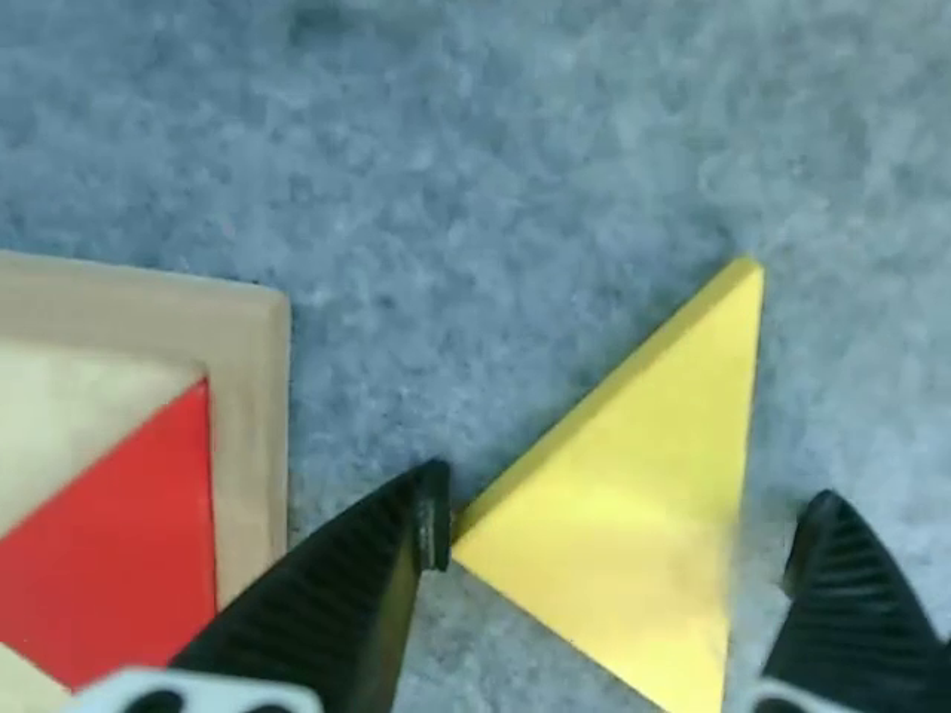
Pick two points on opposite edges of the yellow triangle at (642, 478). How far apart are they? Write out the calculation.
Real size ≈ 3.7 cm
Edges: (512, 466), (740, 488)
Size in the image = √((740 − 512)² + (488 − 466)²) = 229 px
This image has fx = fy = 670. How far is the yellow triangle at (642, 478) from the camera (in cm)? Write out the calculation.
Distance from the camera = focal length × real size ÷ size in the image = 670 × 3.7 ÷ 229 = 10.8 cm
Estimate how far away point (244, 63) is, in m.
0.092
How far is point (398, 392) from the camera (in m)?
0.110
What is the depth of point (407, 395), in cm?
11.1
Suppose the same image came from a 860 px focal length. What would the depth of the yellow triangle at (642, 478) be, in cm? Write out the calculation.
Distance from the camera = focal length × real size ÷ size in the image = 860 × 3.7 ÷ 229 = 13.9 cm
